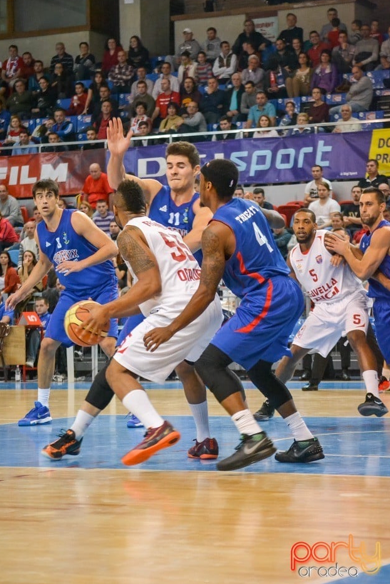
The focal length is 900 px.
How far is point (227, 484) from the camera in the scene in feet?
14.8

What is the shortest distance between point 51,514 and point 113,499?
443 mm

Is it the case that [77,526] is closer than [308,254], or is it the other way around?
[77,526]

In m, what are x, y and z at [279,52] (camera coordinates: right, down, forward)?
(1.81, -5.13, 19.25)

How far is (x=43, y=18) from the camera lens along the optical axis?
24.9 m

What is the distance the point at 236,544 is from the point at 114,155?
3.96 meters

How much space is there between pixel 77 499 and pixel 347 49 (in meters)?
15.9

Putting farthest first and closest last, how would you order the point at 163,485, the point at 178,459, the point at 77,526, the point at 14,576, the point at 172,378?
1. the point at 172,378
2. the point at 178,459
3. the point at 163,485
4. the point at 77,526
5. the point at 14,576

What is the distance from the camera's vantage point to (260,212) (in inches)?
202

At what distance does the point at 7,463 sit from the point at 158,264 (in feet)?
5.15

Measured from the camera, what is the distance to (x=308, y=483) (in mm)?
4533

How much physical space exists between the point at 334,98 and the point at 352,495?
569 inches

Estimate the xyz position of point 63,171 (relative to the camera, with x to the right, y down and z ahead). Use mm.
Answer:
(-2693, -2469, 18449)

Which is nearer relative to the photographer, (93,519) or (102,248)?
(93,519)

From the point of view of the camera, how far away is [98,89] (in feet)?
68.2

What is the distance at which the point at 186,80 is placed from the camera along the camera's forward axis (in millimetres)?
19106

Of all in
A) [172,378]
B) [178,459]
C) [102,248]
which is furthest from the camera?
[172,378]

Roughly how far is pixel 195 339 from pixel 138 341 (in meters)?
0.37

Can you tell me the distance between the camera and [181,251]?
5.25 m

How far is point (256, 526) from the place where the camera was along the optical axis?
344 cm

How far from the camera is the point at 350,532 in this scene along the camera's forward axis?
10.7ft

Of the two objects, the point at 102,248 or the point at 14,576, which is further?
the point at 102,248

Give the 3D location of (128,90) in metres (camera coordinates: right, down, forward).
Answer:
(-1.56, -4.67, 20.92)
